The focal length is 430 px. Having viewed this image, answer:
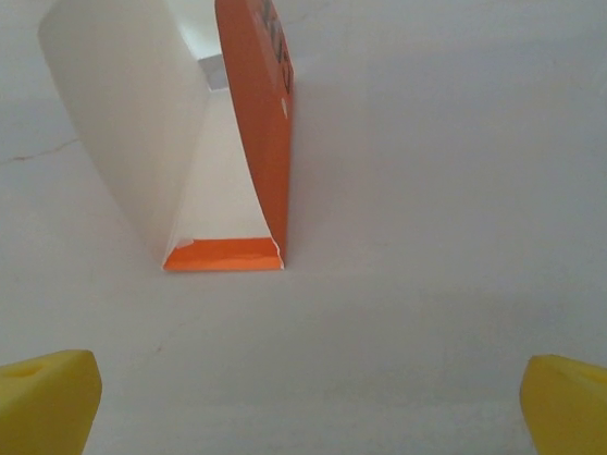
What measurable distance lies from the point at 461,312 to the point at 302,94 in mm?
152

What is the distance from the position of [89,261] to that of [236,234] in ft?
0.23

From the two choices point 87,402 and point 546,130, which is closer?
point 87,402

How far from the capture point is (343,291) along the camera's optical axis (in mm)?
169

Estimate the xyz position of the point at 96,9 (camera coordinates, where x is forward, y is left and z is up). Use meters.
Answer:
(0.161, 0.079, 0.083)

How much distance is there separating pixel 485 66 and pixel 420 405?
0.620 feet

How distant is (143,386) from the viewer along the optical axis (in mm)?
157

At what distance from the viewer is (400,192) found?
0.19m

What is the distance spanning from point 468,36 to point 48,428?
10.96 inches

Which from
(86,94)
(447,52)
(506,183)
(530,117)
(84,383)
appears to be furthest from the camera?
(447,52)

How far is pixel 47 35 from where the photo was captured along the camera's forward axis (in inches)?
5.40

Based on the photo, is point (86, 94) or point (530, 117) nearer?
point (86, 94)

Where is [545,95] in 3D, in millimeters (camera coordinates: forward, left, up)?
(218, -125, 68)

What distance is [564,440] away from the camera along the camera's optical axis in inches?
3.17

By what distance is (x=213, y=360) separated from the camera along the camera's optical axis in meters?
0.16

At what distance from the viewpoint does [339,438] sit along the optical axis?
138 millimetres

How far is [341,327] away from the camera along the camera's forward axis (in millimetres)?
160

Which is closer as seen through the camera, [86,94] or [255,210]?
[86,94]

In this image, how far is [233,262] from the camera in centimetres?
18.0

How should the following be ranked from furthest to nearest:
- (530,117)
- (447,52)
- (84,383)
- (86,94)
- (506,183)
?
(447,52)
(530,117)
(506,183)
(86,94)
(84,383)

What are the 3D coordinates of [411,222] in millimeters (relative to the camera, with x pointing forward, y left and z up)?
(183, -46, 2)

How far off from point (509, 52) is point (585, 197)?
0.357ft

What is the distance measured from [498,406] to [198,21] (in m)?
0.22
